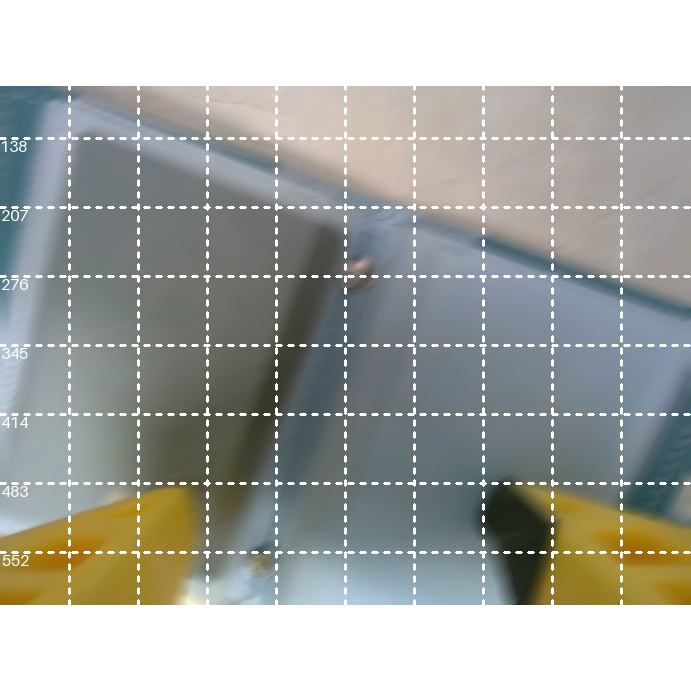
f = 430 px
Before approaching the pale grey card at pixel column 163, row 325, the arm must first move 3.8 centimeters to the left and 3.8 centimeters up.
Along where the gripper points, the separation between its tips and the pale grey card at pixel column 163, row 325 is 1.2 centimeters.
